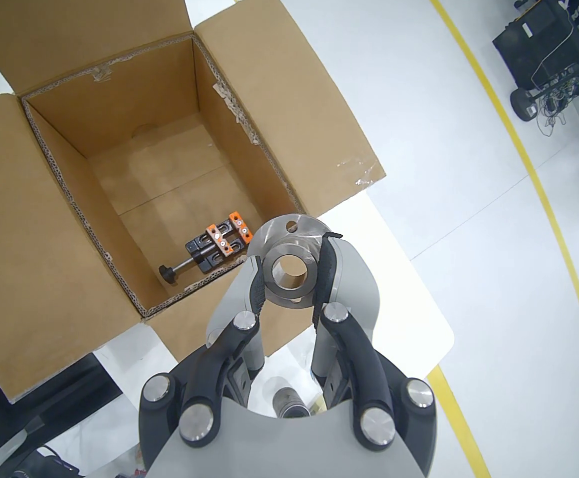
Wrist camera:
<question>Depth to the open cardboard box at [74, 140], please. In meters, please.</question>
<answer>0.359m</answer>
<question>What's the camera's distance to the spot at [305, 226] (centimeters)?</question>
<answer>12.4cm</answer>
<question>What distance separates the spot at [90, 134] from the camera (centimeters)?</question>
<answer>36.7cm</answer>
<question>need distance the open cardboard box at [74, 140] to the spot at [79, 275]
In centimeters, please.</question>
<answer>25.7cm</answer>
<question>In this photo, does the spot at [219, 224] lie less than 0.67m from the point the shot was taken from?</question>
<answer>yes</answer>
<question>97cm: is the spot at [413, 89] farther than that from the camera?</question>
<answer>yes</answer>
